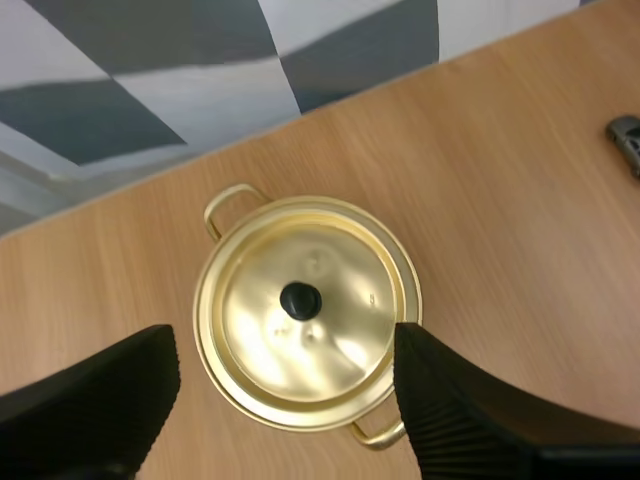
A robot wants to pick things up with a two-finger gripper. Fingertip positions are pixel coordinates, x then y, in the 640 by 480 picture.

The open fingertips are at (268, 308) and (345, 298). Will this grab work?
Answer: Yes

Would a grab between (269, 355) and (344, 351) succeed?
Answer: No

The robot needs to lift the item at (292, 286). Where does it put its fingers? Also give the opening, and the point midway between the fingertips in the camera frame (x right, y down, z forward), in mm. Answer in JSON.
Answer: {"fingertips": [[289, 333], [324, 277]], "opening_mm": 48, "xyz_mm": [-15, 49, 289]}

